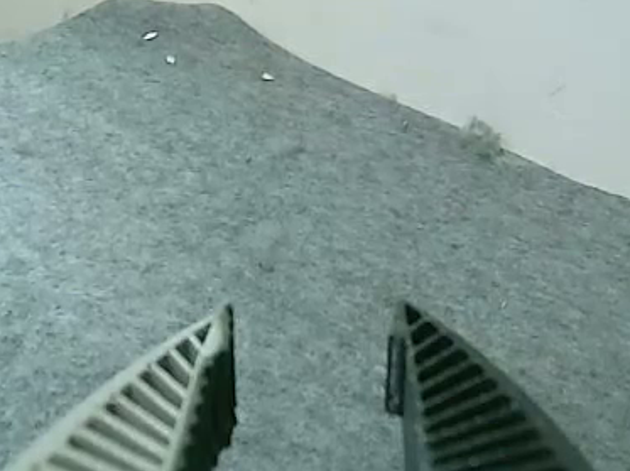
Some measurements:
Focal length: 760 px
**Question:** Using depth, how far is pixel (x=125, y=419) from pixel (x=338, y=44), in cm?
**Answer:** 46.9 cm

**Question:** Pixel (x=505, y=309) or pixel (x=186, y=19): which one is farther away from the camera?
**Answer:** pixel (x=186, y=19)

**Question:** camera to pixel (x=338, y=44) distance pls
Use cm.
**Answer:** 54.0 cm

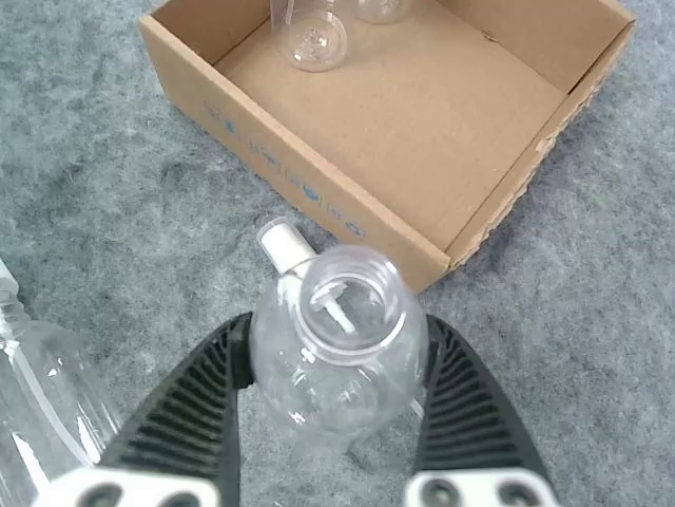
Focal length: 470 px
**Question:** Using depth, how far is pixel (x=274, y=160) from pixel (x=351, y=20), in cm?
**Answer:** 11.8 cm

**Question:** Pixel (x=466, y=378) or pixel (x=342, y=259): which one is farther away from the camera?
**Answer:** pixel (x=342, y=259)

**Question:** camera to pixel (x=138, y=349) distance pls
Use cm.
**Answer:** 19.8 cm

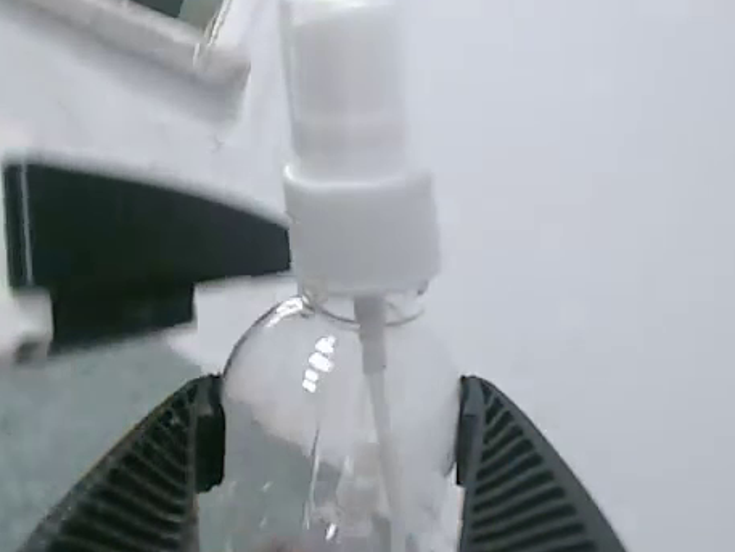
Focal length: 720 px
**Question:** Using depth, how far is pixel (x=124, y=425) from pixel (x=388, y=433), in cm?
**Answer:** 45.5 cm

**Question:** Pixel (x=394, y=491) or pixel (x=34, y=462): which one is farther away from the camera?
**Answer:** pixel (x=34, y=462)

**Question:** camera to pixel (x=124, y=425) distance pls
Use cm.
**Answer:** 52.6 cm

